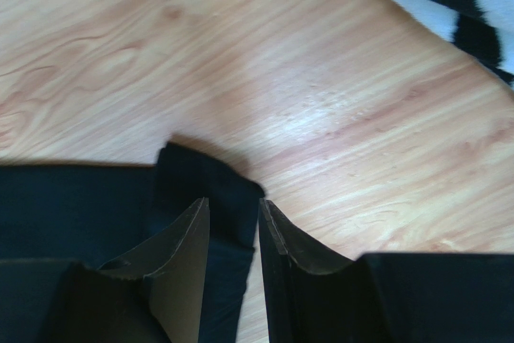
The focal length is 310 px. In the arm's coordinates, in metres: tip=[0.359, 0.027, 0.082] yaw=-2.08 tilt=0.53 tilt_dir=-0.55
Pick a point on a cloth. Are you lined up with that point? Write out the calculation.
Cloth: pixel (34, 211)
Where the gripper would land: (231, 160)
Error right in the picture ≈ -0.147 m
Error up in the picture ≈ -0.038 m
Picture right, in the arm's axes = (cos(yaw), sin(yaw)) = (cos(-2.08), sin(-2.08)) = (-0.487, -0.873)
Picture up, in the arm's axes = (-sin(yaw), cos(yaw)) = (0.873, -0.487)
Move = error right × picture right + error up × picture up = -0.147 × (-0.487, -0.873) + (-0.038) × (0.873, -0.487) = (0.038, 0.147) m
New position = tip + move = (0.359, 0.027) + (0.038, 0.147) = (0.397, 0.174) m
Length of the move = √(0.038² + 0.147²) = 0.152 m
Lined up (within 0.02 m)? 0.152 ≥ 0.02, so no
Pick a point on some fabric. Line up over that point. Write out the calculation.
Fabric: pixel (492, 27)
Where the gripper would land: (231, 160)
Error right in the picture ≈ 0.131 m
Error up in the picture ≈ 0.081 m
Picture right, in the arm's axes = (cos(yaw), sin(yaw)) = (cos(-2.08), sin(-2.08)) = (-0.487, -0.873)
Picture up, in the arm's axes = (-sin(yaw), cos(yaw)) = (0.873, -0.487)
Move = error right × picture right + error up × picture up = 0.131 × (-0.487, -0.873) + 0.081 × (0.873, -0.487) = (0.007, -0.154) m
New position = tip + move = (0.359, 0.027) + (0.007, -0.154) = (0.366, -0.127) m
Length of the move = √(0.007² + (-0.154)²) = 0.154 m
Lined up before the move (within 0.02 m)? 0.154 ≥ 0.02, so no
